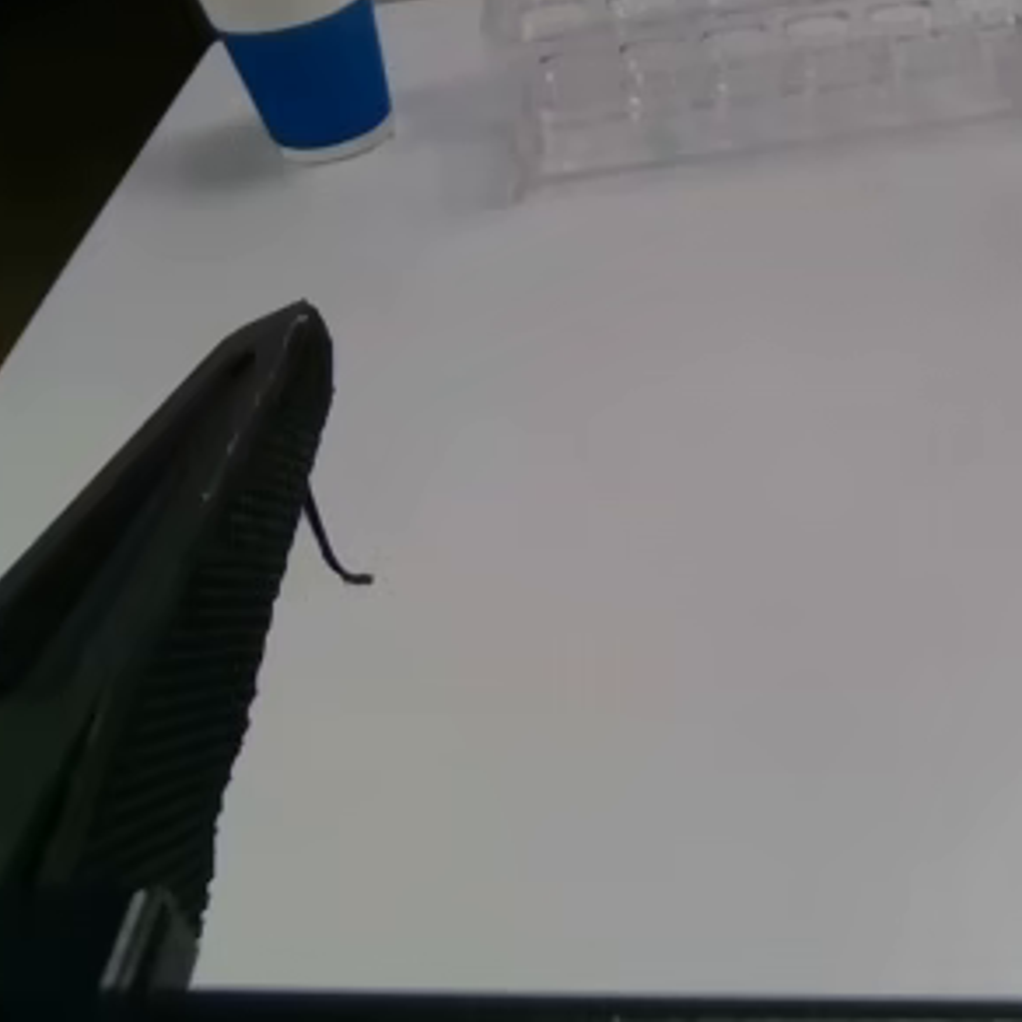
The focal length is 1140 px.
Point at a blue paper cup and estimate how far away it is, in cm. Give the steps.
Position in the image: (292, 12)
Edges: (233, 59), (372, 24)
Size in the image = sqrt((372 - 233)^2 + (59 - 24)^2) = 143 px
True size: about 6.2 cm
Distance = focal length * true size / size in the image = 1140 * 6.2 / 143 = 49.4 cm
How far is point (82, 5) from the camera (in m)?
3.10
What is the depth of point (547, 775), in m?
0.28
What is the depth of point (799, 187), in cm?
45.4
